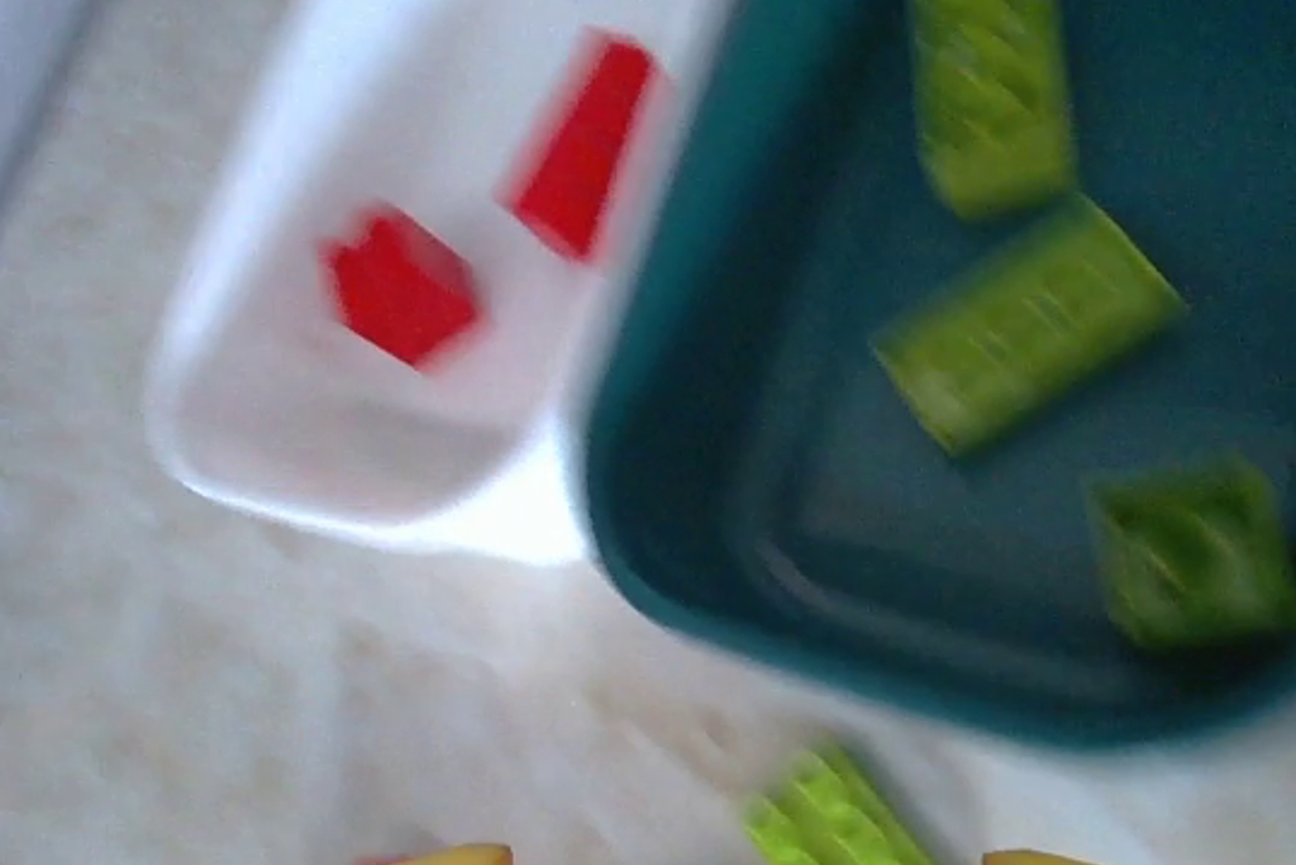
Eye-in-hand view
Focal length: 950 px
Operator: If a grasp were aimed at the exact centre of this view, on which side of the red lego @ 403,290 would the gripper close, right or left? Return JSON.
Robot: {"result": "right"}
Operator: As the camera sees it, on which side, right or left, is the lime green plastic brick @ 1068,297 free to be touched without a sideways swipe also catching the red lego @ 403,290? Return JSON.
Robot: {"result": "right"}
Operator: Should a rope on the lime green plastic brick @ 1068,297 be pulled rightwards to centre it in the frame? Return JSON.
Robot: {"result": "no"}
